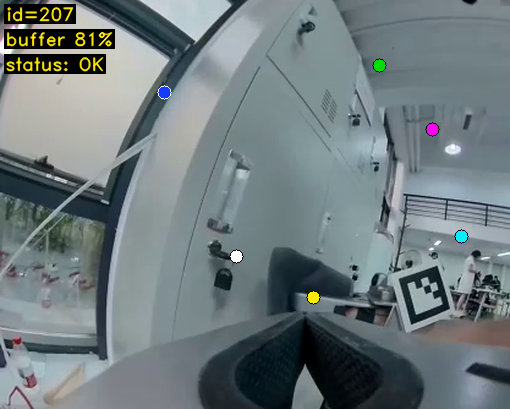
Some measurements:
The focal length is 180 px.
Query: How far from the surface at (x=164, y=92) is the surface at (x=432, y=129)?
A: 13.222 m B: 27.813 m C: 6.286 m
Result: C: 6.286 m
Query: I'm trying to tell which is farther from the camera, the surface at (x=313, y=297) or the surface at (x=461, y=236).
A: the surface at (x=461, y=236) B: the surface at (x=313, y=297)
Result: A: the surface at (x=461, y=236)
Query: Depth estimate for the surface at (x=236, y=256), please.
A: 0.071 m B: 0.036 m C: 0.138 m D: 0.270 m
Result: D: 0.270 m
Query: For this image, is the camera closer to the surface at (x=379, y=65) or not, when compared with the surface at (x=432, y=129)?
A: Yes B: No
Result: A: Yes
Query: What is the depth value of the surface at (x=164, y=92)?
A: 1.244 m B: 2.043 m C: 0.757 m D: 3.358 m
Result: C: 0.757 m
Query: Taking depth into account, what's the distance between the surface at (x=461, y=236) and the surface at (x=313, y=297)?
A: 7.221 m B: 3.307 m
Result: A: 7.221 m
